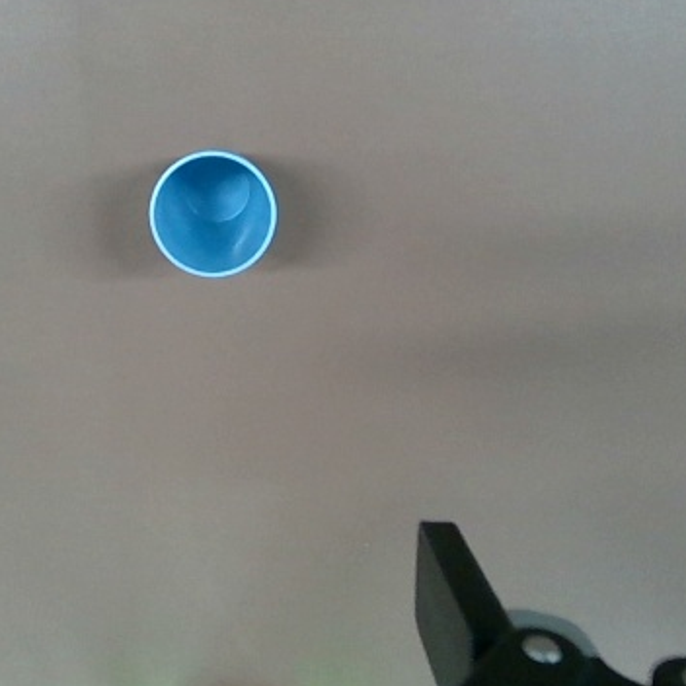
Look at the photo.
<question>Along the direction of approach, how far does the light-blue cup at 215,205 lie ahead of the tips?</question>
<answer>Approx. 413 mm</answer>
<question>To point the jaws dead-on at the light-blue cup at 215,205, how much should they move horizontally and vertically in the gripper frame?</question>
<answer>13 mm left, then 55 mm up</answer>
